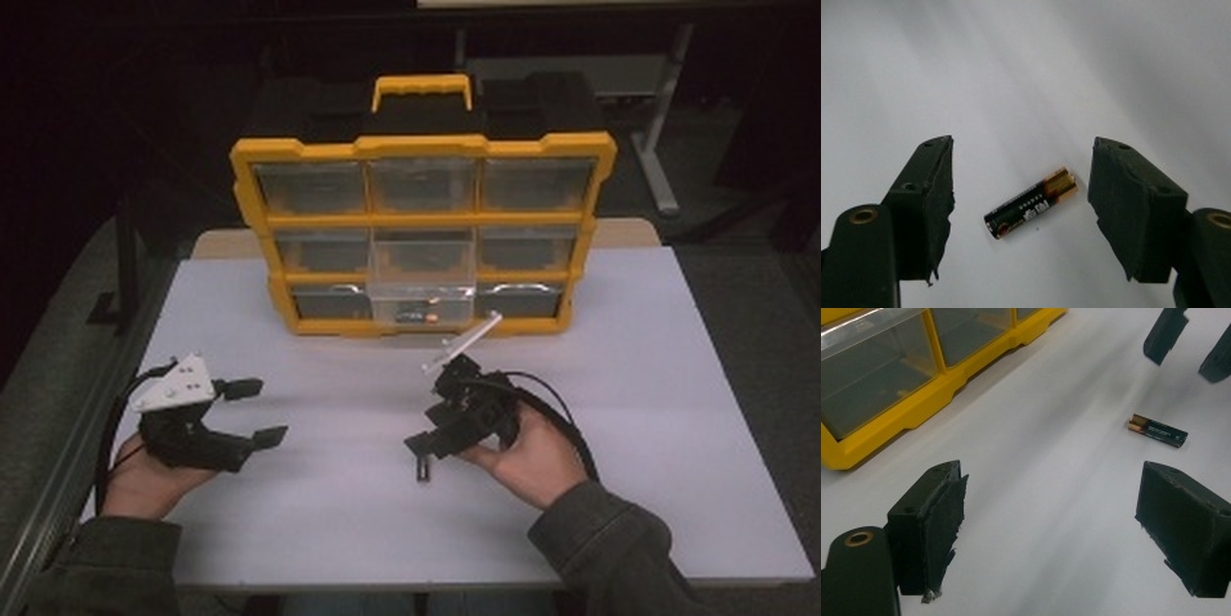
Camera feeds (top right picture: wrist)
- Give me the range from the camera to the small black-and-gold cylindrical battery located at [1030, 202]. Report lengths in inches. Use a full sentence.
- The z-distance from the camera to the small black-and-gold cylindrical battery located at [1030, 202] is 6.0 in.
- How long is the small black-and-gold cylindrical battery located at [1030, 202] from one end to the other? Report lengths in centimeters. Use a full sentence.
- Taking its longest dimension, the small black-and-gold cylindrical battery located at [1030, 202] measures about 4.8 cm.
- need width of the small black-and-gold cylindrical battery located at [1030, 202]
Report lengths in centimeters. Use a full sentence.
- The estimated width of the small black-and-gold cylindrical battery located at [1030, 202] is 1.2 cm.
